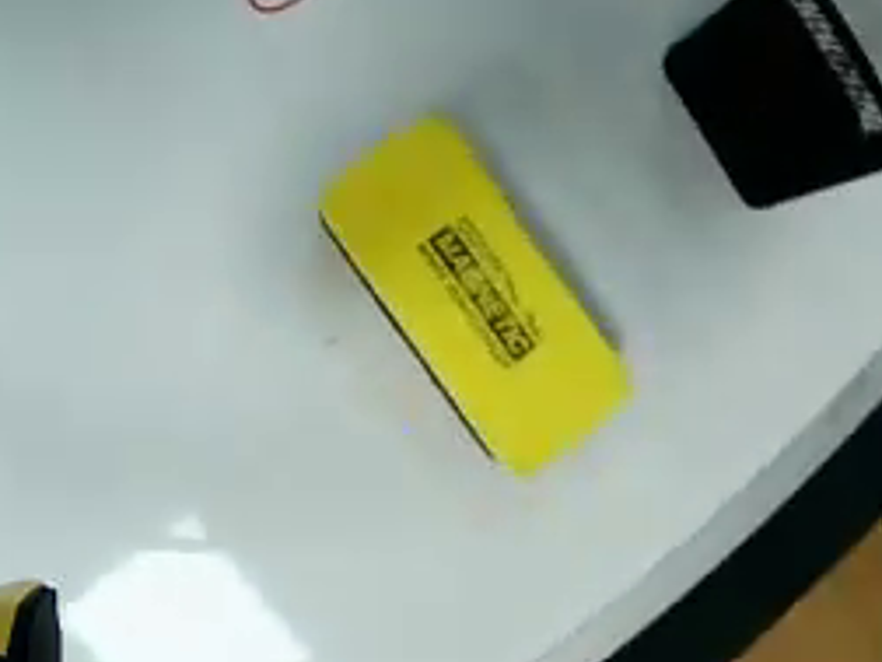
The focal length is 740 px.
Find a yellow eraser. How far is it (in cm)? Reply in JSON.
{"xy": [414, 211], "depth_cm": 22.1}
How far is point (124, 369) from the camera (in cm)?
22.7
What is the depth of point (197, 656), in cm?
22.3
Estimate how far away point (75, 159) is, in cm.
22.8
